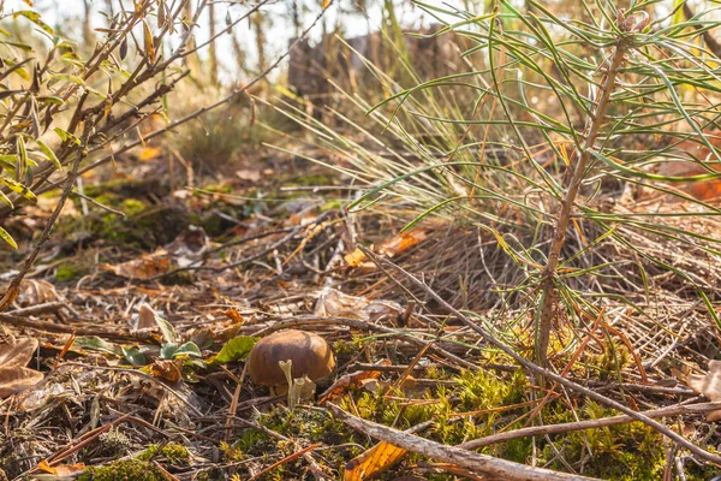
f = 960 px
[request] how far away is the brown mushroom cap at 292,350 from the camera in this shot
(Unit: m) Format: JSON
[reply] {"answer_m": 0.585}
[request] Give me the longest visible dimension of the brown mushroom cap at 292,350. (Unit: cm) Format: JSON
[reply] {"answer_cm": 5.2}
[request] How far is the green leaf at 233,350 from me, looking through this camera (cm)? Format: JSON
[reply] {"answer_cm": 62.2}
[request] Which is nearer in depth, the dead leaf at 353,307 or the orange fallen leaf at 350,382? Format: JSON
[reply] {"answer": "orange fallen leaf"}
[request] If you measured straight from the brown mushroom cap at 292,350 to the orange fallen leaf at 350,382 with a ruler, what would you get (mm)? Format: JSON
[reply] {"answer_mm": 41}
